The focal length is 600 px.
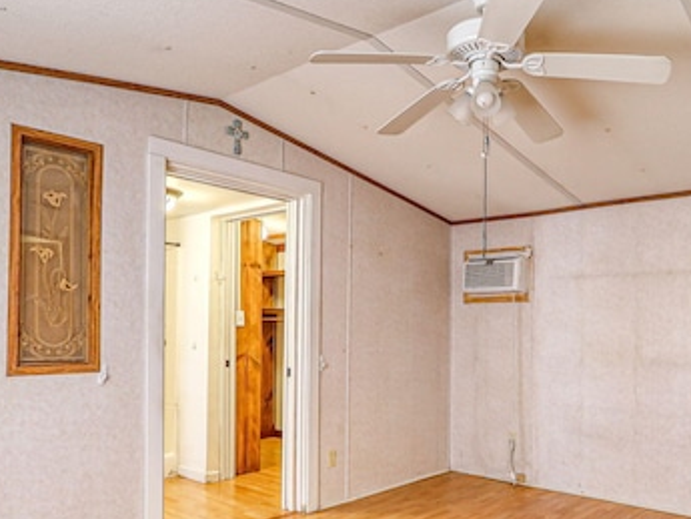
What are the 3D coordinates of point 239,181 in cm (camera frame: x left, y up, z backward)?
(63, 47, -393)

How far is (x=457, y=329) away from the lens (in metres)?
5.35

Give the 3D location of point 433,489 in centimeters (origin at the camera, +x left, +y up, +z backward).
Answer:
(-71, -185, -463)

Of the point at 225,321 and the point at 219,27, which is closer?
the point at 219,27

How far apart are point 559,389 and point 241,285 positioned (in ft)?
9.43

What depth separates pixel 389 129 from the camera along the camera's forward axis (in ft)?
8.98

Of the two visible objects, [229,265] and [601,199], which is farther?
[229,265]

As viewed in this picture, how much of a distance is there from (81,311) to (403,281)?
8.20 ft

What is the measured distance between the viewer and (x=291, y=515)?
13.3 ft

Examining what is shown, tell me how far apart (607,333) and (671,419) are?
0.77 meters

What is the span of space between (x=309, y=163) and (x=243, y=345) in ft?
6.33

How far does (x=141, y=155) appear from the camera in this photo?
11.5 feet

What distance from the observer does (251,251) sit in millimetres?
5591

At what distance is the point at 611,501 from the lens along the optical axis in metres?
4.15

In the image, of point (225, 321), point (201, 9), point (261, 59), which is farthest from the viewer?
point (225, 321)

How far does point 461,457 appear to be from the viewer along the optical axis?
5.19m

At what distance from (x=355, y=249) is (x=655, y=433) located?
258 cm

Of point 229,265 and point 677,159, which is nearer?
point 677,159

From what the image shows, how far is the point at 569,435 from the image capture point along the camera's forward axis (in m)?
4.47

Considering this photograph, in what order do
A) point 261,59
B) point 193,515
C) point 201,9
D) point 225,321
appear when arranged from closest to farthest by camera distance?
point 201,9 → point 261,59 → point 193,515 → point 225,321

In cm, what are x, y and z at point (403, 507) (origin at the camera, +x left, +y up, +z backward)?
(-42, -179, -418)

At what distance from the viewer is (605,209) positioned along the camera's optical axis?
4477 millimetres

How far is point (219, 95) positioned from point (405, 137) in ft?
3.66
